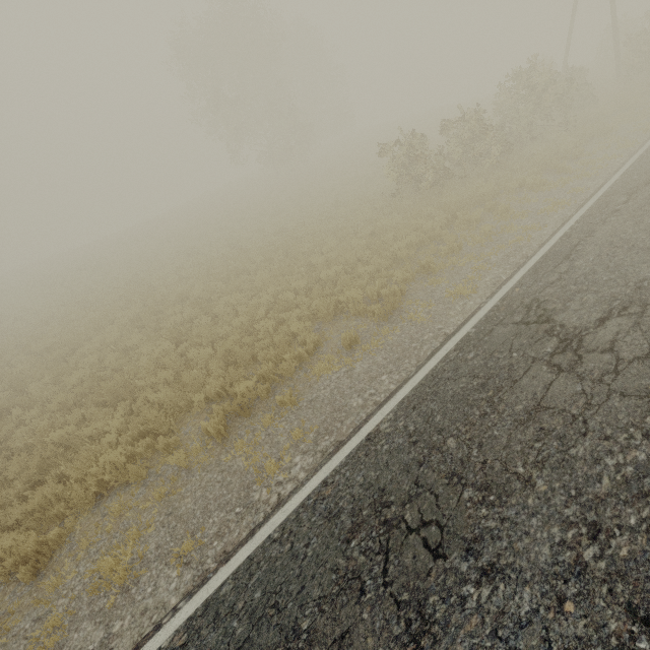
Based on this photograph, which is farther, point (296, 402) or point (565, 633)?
point (296, 402)

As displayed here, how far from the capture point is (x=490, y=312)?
22.0 feet

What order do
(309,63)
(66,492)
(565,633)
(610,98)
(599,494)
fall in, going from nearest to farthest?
1. (565,633)
2. (599,494)
3. (66,492)
4. (610,98)
5. (309,63)

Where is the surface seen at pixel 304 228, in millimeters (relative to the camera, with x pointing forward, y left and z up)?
(15156, 971, 4523)

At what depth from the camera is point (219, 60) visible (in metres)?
28.6

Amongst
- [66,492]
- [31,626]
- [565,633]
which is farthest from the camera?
[66,492]

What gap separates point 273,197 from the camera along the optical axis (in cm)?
2533

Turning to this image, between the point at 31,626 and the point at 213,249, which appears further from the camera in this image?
the point at 213,249

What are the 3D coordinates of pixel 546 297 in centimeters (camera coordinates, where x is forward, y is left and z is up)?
(646, -441, 56)

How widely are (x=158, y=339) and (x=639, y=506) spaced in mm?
11977

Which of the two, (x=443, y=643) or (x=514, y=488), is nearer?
(x=443, y=643)

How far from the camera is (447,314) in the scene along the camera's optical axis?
7.35 m

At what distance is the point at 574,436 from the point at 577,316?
2634 mm

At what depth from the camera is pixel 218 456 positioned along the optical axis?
6.04 metres

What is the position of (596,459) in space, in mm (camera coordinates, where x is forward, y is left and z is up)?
(3807, -3182, -1576)

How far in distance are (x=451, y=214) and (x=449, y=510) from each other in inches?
412

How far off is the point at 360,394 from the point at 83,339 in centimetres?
1259

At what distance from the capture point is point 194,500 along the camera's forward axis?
17.8 feet

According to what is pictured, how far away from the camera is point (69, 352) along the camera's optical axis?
40.4ft

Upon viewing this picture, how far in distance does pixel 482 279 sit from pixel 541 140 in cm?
1312
